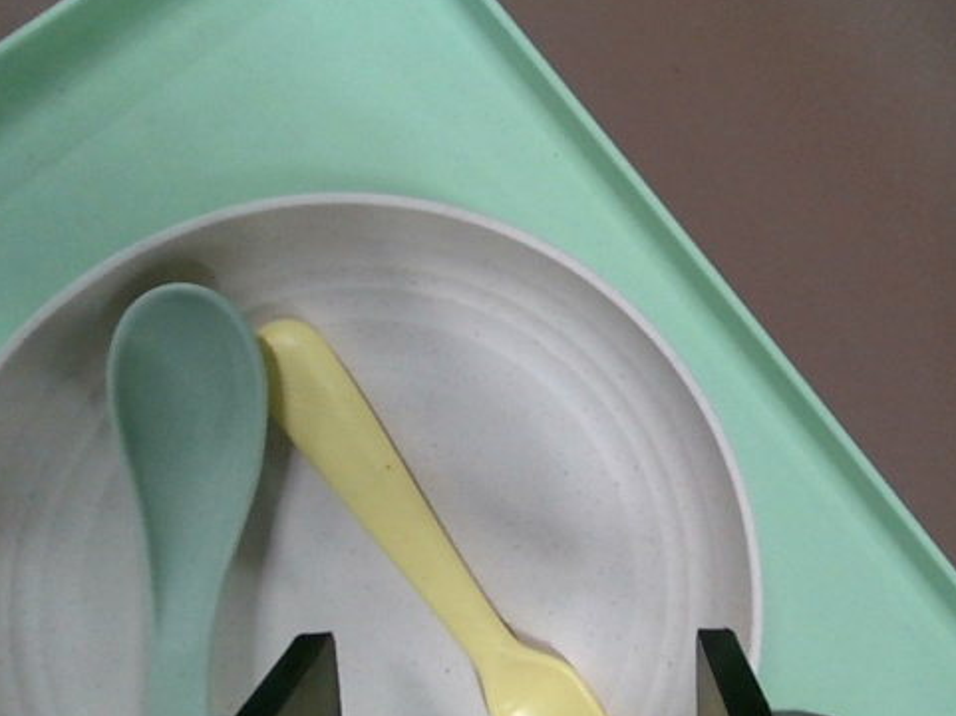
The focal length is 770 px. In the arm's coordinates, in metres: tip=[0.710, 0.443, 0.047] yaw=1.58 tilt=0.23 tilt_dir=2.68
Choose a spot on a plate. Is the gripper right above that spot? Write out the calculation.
Plate: pixel (561, 444)
Spot straight below the gripper: (512, 631)
Error right in the picture ≈ 0.013 m
Error up in the picture ≈ 0.049 m
Picture right, in the arm's axes = (cos(yaw), sin(yaw)) = (cos(1.58), sin(1.58)) = (-0.009, 1.000)
Picture up, in the arm's axes = (-sin(yaw), cos(yaw)) = (-1.000, -0.009)
Move = error right × picture right + error up × picture up = 0.013 × (-0.009, 1.000) + 0.049 × (-1.000, -0.009) = (-0.049, 0.013) m
New position = tip + move = (0.710, 0.443) + (-0.049, 0.013) = (0.661, 0.456) m
Length of the move = √((-0.049)² + 0.013²) = 0.051 m
Lined up (within 0.02 m)? 0.051 ≥ 0.02, so no
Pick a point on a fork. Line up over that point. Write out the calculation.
Fork: pixel (545, 709)
Spot straight below the gripper: (512, 631)
Error right in the picture ≈ 0.008 m
Error up in the picture ≈ -0.019 m
Picture right, in the arm's axes = (cos(yaw), sin(yaw)) = (cos(1.58), sin(1.58)) = (-0.009, 1.000)
Picture up, in the arm's axes = (-sin(yaw), cos(yaw)) = (-1.000, -0.009)
Move = error right × picture right + error up × picture up = 0.008 × (-0.009, 1.000) + (-0.019) × (-1.000, -0.009) = (0.019, 0.008) m
New position = tip + move = (0.710, 0.443) + (0.019, 0.008) = (0.729, 0.451) m
Length of the move = √(0.019² + 0.008²) = 0.021 m
Lined up to begin with (within 0.02 m)? 0.021 ≥ 0.02, so no
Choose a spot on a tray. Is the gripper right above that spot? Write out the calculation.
Tray: pixel (271, 52)
Spot straight below the gripper: (512, 631)
Error right in the picture ≈ -0.065 m
Error up in the picture ≈ 0.157 m
Picture right, in the arm's axes = (cos(yaw), sin(yaw)) = (cos(1.58), sin(1.58)) = (-0.009, 1.000)
Picture up, in the arm's axes = (-sin(yaw), cos(yaw)) = (-1.000, -0.009)
Move = error right × picture right + error up × picture up = -0.065 × (-0.009, 1.000) + 0.157 × (-1.000, -0.009) = (-0.156, -0.066) m
New position = tip + move = (0.710, 0.443) + (-0.156, -0.066) = (0.554, 0.377) m
Length of the move = √((-0.156)² + (-0.066)²) = 0.169 m
Lined up (within 0.02 m)? 0.169 ≥ 0.02, so no
